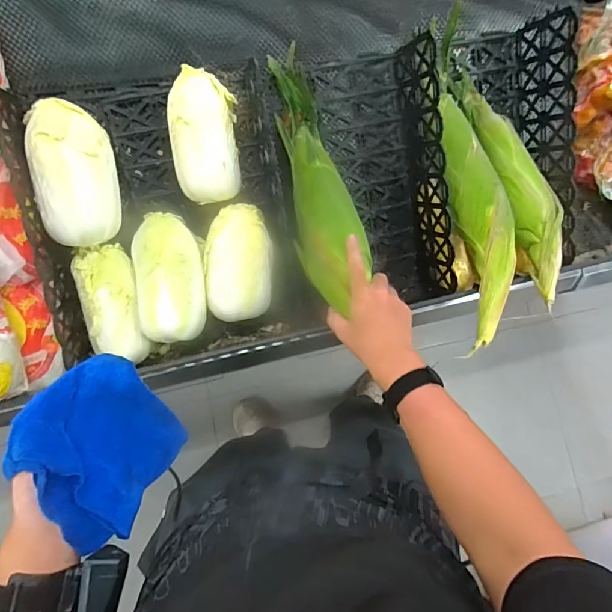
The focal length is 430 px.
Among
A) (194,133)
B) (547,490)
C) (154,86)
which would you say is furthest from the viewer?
(547,490)

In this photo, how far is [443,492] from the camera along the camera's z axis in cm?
42.2

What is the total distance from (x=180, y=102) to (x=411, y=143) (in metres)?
0.36

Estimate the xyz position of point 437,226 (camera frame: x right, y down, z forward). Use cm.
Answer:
(20.2, -12.2, 66.3)

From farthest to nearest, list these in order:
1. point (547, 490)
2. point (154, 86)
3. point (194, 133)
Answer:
point (547, 490) > point (154, 86) > point (194, 133)

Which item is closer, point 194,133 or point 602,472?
point 194,133

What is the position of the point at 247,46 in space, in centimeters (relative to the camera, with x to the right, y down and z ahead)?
(-8.2, -36.6, 61.3)

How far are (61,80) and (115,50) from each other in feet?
0.27

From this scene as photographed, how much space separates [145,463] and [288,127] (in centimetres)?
49.3

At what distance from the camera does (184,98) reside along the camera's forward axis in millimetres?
551

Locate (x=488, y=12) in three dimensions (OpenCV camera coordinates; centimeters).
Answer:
(27.9, -44.9, 66.3)

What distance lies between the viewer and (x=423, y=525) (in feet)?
1.62

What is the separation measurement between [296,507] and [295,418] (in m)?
1.03

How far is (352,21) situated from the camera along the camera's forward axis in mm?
629

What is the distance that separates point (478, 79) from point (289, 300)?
0.47m

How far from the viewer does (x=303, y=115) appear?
0.64 metres

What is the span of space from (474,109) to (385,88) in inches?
5.66

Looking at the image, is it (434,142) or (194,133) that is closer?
(194,133)

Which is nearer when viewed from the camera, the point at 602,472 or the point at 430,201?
the point at 430,201

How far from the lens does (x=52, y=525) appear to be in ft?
1.19

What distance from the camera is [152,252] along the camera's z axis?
570 millimetres

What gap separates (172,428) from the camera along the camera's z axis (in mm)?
454

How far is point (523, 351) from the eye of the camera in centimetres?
147.6
